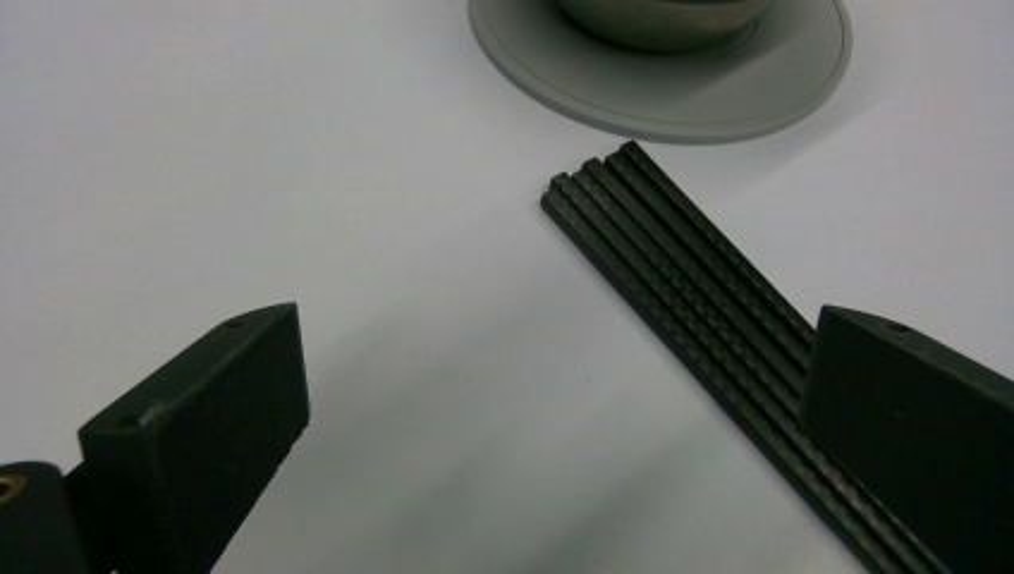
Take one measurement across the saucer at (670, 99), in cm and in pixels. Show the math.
True size ≈ 13.2 cm
Edges: (503, 72), (843, 72)
Apparent size = 843 - 503 = 340 px
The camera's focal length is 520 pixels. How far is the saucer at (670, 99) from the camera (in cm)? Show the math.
Distance = focal length * true size / apparent size = 520 * 13.2 / 340 = 20.2 cm
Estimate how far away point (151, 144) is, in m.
0.17
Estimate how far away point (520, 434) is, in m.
0.13
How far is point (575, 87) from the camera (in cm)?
18.8
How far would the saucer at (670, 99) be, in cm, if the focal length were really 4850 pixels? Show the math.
Distance = focal length * true size / apparent size = 4850 * 13.2 / 340 = 188.3 cm
